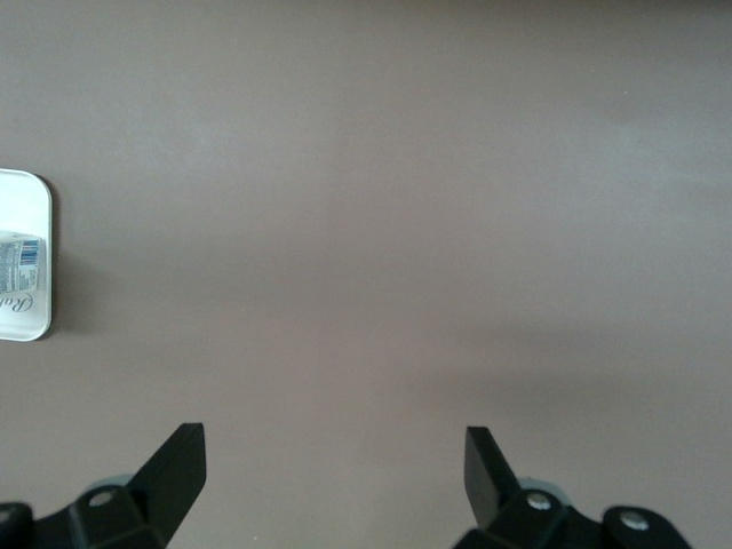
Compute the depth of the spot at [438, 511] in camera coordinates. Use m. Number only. 0.626
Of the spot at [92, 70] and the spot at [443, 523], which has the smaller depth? spot at [92, 70]
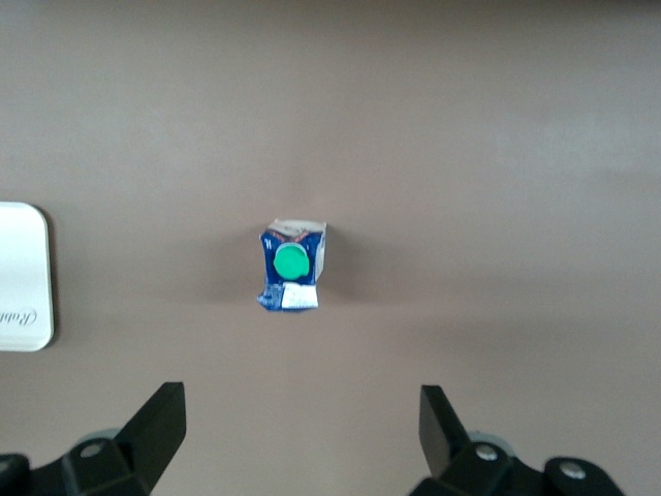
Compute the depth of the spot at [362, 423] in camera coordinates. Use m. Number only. 0.622
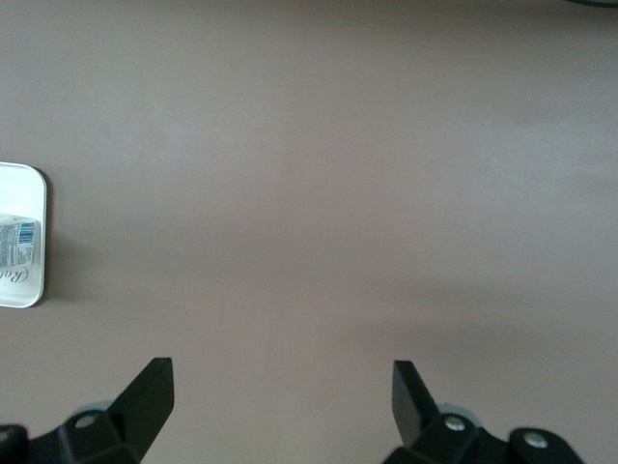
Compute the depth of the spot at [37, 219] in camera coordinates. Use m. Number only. 0.562
